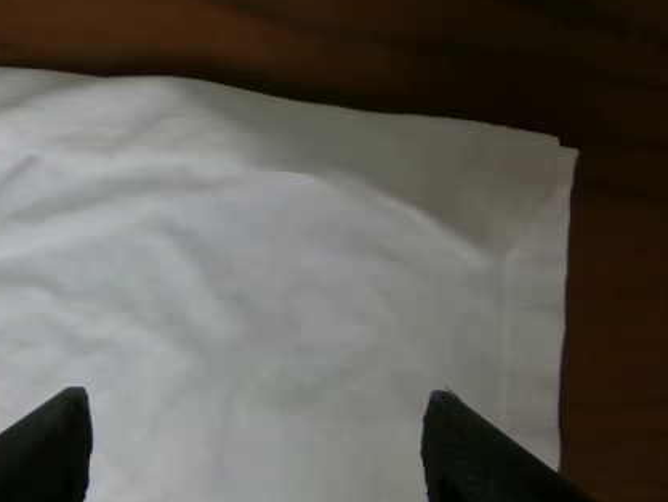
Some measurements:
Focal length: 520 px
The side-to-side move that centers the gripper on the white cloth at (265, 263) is 0.002m right.
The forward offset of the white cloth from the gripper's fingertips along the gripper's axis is 0.099m.
